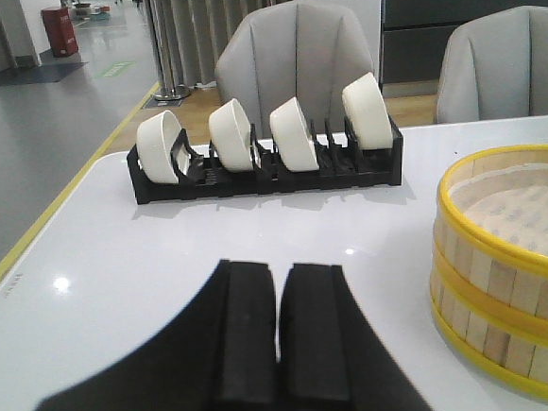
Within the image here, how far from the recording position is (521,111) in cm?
101.1

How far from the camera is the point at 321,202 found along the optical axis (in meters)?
0.67

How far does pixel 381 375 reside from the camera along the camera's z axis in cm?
7.9

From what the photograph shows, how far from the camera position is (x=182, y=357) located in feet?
0.26

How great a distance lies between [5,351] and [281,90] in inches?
45.89

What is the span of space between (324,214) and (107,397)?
58.3cm

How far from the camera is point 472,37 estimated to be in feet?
3.23

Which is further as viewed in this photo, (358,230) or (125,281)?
(358,230)

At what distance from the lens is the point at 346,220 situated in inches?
24.52

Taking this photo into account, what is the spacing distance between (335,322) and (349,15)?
1416 millimetres

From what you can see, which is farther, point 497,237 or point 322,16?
point 322,16

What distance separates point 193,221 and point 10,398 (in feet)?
0.99

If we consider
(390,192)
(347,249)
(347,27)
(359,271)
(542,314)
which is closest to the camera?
(542,314)

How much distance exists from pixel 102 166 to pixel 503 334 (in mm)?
706

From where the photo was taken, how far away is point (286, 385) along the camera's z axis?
78mm

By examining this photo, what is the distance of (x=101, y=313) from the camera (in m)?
0.51

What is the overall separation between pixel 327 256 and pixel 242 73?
0.98 metres

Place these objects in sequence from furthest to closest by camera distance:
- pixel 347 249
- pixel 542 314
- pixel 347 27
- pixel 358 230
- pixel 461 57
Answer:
1. pixel 347 27
2. pixel 461 57
3. pixel 358 230
4. pixel 347 249
5. pixel 542 314

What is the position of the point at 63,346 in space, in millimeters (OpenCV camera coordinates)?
(-207, 138, 467)

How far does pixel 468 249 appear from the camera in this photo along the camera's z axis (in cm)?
36.9

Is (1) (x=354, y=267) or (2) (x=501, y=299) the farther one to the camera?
(1) (x=354, y=267)

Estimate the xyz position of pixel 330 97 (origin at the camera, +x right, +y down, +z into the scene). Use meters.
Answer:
(0.174, -0.333, 1.421)

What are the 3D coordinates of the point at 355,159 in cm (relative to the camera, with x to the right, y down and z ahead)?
(12.7, -7.2, 71.4)
